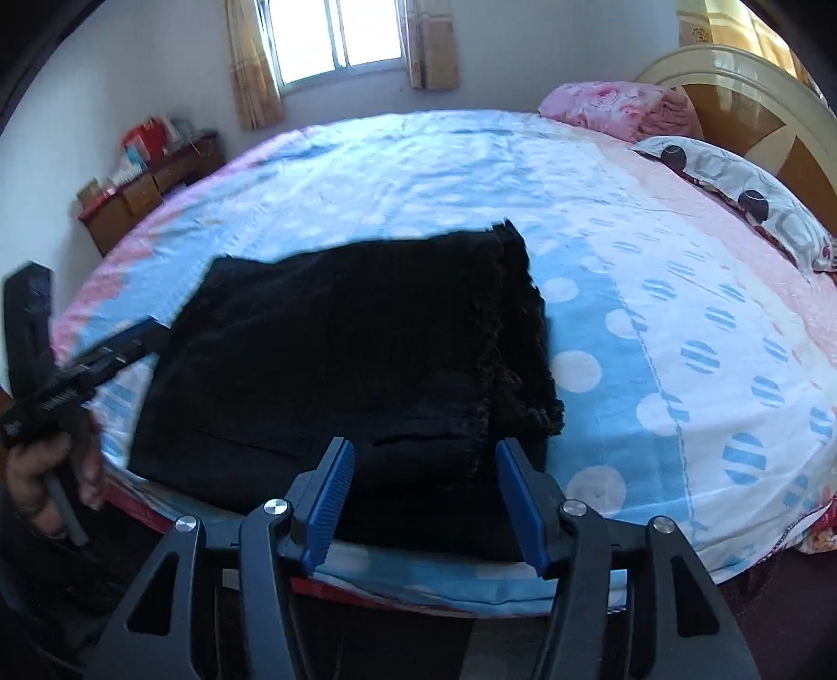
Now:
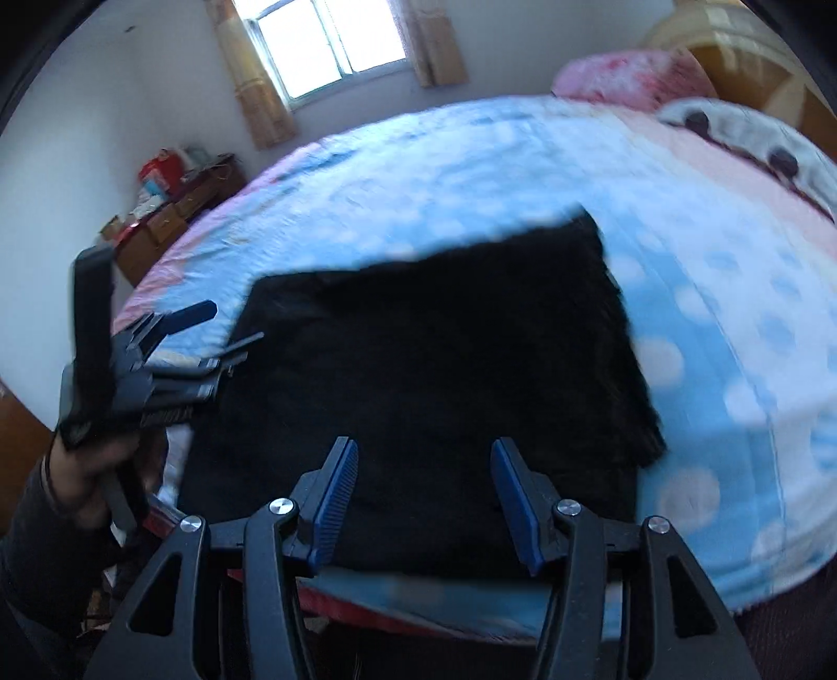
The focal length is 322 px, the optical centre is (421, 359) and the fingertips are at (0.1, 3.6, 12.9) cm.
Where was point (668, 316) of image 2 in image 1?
[594, 333]
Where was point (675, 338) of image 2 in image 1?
[596, 353]
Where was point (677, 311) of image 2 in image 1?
[604, 329]
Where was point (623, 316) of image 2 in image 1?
[541, 322]
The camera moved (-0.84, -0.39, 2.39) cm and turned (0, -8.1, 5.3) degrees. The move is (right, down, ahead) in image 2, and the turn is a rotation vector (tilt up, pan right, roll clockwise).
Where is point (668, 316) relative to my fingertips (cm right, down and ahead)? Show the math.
Match in image 1: (594, 333)
Lens distortion: too large to triangulate
Estimated depth ≈ 14.2 cm
Right of the camera ≈ 14.0 cm
Down from the camera ≈ -2.5 cm
Offset = (right, down, depth) - fingertips = (14.0, -2.5, 14.2) - (0.1, 3.6, 12.9) = (13.9, -6.1, 1.3) cm
Is that point where the fingertips would close? no
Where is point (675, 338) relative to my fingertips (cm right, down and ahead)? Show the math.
Match in image 1: (596, 353)
Lens distortion: too large to triangulate
Estimated depth ≈ 13.3 cm
Right of the camera ≈ 13.6 cm
Down from the camera ≈ -1.1 cm
Offset = (right, down, depth) - fingertips = (13.6, -1.1, 13.3) - (0.1, 3.6, 12.9) = (13.5, -4.7, 0.4) cm
Is that point where the fingertips would close? no
